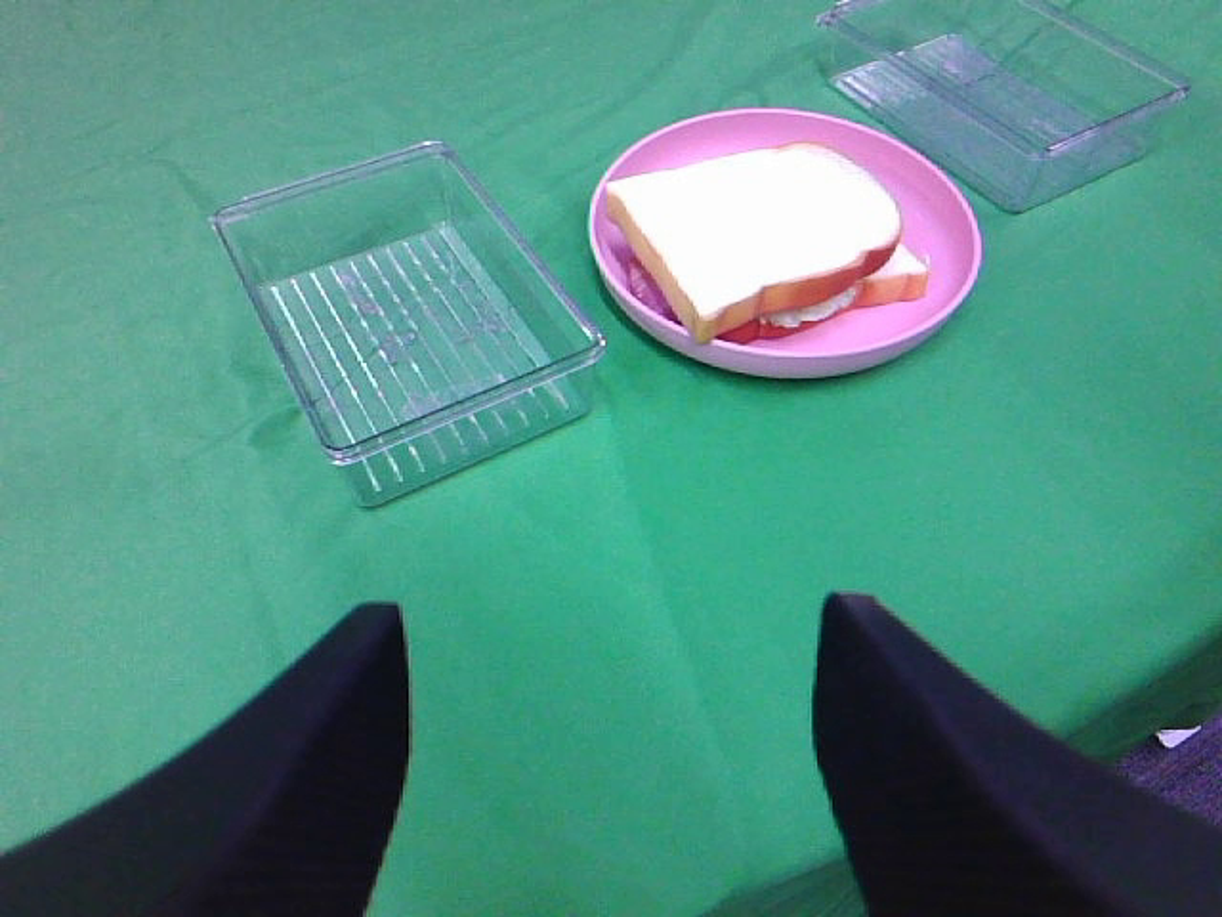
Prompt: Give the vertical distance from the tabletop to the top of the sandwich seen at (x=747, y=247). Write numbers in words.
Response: Two inches

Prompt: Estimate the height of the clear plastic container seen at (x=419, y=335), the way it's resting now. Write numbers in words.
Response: Two inches

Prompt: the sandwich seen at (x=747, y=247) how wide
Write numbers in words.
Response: Five inches

